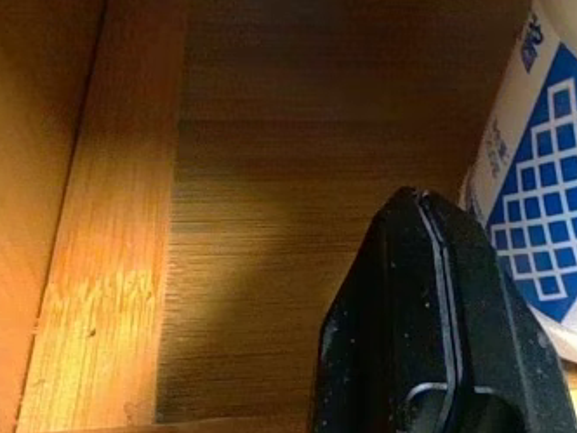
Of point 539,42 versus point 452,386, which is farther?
point 539,42

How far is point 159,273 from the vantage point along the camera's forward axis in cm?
15.0

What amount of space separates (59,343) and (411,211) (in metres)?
0.08

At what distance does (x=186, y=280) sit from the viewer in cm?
15.0

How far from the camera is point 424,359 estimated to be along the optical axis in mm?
70

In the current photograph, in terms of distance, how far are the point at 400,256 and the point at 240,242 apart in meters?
0.08

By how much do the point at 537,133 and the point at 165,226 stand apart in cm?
8.6

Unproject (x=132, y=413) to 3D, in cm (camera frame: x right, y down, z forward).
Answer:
(-2.7, 3.5, 12.9)

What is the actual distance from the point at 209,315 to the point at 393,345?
0.08 m

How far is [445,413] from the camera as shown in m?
0.07

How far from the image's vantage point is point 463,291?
0.08 metres

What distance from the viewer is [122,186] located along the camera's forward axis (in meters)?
0.17

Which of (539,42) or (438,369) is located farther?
(539,42)

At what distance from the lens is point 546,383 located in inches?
2.80

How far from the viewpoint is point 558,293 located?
0.12m

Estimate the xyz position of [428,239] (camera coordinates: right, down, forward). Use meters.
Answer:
(0.018, 0.003, 0.086)

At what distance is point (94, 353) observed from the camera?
5.36 inches

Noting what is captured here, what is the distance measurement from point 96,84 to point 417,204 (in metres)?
0.12

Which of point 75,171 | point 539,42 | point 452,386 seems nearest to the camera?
point 452,386

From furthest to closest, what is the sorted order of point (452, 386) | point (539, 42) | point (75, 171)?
point (75, 171), point (539, 42), point (452, 386)

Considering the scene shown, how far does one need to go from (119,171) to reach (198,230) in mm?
26

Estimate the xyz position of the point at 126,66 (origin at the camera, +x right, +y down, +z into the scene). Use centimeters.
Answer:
(-4.5, -4.2, 19.5)
